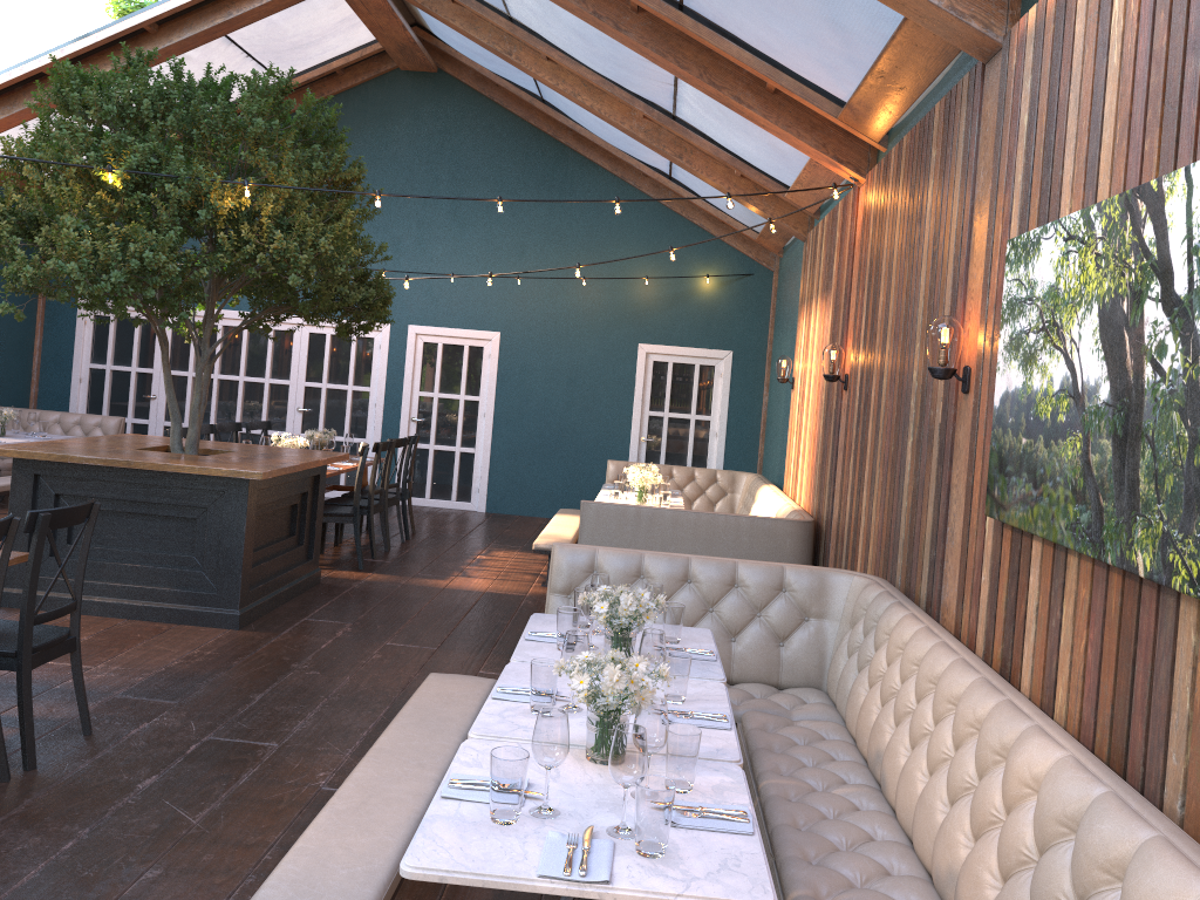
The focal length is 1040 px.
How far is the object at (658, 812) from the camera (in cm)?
232.0
